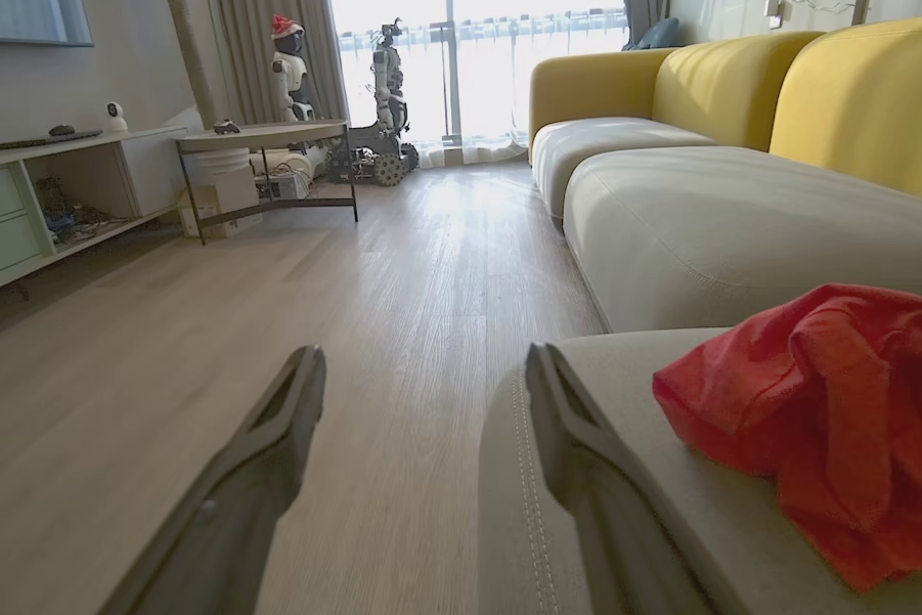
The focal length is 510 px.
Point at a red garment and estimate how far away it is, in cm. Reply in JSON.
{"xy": [861, 398], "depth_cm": 21.1}
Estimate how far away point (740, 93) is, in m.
1.669
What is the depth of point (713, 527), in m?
0.282
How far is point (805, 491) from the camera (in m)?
0.244
